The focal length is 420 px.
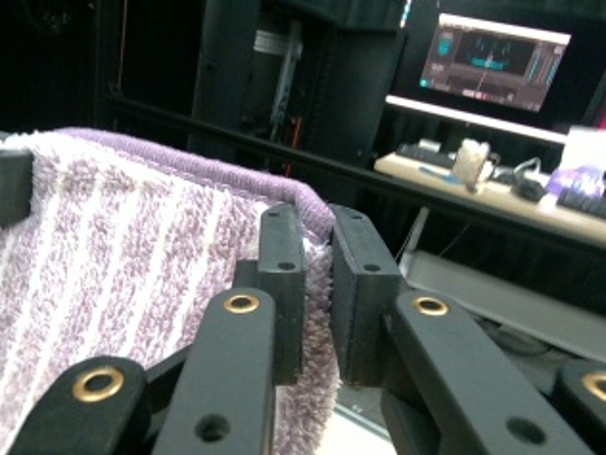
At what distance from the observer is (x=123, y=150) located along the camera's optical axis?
12.4 centimetres

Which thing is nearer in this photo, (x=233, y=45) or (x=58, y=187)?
(x=58, y=187)

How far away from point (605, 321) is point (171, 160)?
1.707 m

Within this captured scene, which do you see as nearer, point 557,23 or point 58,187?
point 58,187

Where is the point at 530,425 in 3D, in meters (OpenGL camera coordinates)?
(0.026, -0.022, -0.049)

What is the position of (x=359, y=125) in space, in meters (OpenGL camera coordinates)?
(0.204, 0.371, -1.535)

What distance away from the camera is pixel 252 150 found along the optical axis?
3.662 ft

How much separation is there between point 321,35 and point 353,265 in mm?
1929

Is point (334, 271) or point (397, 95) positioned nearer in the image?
point (334, 271)

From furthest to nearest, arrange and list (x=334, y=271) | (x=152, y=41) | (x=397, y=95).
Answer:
(x=397, y=95)
(x=152, y=41)
(x=334, y=271)

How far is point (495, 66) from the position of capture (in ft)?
4.412

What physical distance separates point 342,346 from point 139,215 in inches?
2.75

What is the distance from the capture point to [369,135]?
1.470 m

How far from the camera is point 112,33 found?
1.200 m

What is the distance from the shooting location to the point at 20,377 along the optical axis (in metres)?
0.118

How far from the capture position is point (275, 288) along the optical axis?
76 mm

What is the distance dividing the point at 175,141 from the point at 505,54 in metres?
1.090

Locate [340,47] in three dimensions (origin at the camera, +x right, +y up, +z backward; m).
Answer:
(0.155, 0.758, -1.757)

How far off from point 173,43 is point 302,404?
139.3 cm

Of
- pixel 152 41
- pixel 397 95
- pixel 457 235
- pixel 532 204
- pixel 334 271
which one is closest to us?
pixel 334 271

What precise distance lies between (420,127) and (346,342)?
6.291ft

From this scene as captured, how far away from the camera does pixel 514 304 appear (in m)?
1.532

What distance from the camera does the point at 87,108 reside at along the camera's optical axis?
49.97 inches
